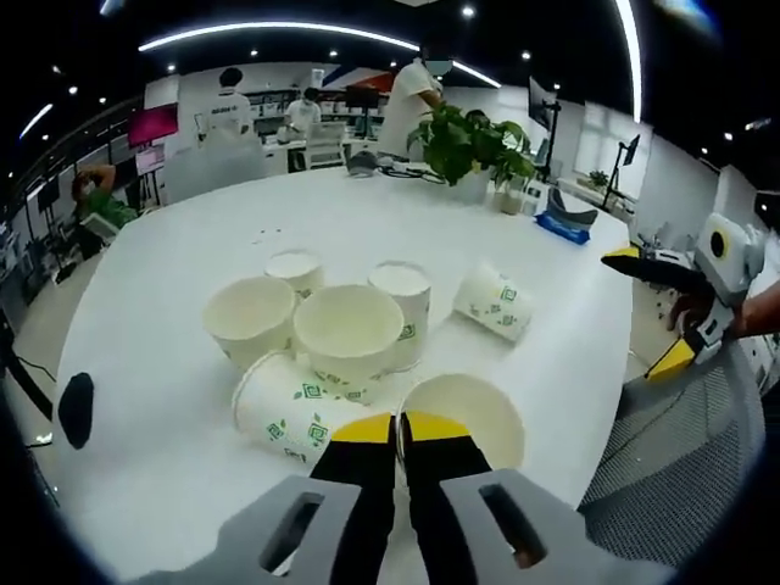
Which side of the wide cup at (489, 297) would I tap, left or right as seen in the image, to move it closer to the small cup at (299, 267)?
A: right
B: left
A
Put a dot at the midpoint of the small cup at (299, 267) and the wide cup at (489, 297): is the wide cup at (489, 297) to the dot's left or right?
A: left
B: right
B
A horizontal line sweeps up the photo from the bottom edge. Which of the small cup at (299, 267) or the potted plant at (464, 149) does it touch first?
A: the small cup
B: the potted plant
A
